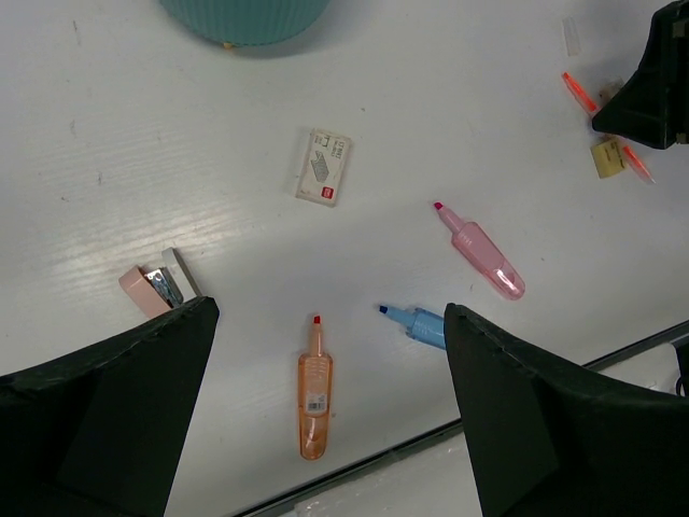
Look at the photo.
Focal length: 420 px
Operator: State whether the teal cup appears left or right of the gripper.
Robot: left
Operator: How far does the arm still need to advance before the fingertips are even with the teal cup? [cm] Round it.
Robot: 20
